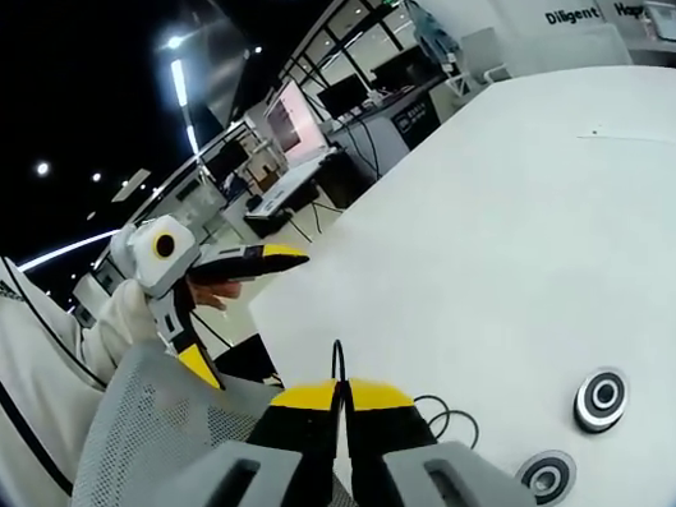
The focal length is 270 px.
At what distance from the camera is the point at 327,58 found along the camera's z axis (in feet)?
12.08

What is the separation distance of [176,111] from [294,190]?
4.12m

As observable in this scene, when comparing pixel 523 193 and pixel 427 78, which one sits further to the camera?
pixel 427 78

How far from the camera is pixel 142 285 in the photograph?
21.8cm

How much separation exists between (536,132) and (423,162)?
0.27 meters

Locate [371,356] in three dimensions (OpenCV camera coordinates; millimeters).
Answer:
(35, 107, 265)

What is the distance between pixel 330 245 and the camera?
0.53 meters

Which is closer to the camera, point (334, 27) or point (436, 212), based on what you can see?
point (436, 212)

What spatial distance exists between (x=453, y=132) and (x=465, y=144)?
13.3 cm

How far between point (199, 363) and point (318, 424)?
159 mm

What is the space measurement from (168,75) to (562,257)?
391.7 centimetres

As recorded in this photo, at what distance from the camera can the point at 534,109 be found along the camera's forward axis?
44.4 centimetres

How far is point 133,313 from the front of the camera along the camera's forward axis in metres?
0.25

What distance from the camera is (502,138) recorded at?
0.43 metres

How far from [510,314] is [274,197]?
26.07 inches

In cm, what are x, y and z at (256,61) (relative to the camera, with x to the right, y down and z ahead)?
(-17.7, -41.7, 46.1)

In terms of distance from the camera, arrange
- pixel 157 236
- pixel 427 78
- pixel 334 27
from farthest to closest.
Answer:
pixel 334 27 → pixel 427 78 → pixel 157 236

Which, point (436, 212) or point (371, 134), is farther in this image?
point (371, 134)

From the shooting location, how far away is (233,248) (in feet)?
0.94

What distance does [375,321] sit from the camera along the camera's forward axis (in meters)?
0.30

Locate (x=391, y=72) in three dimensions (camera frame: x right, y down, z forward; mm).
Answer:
(602, -2021, 2486)

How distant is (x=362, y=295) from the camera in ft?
1.16

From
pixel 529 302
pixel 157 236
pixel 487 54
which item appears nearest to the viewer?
pixel 529 302
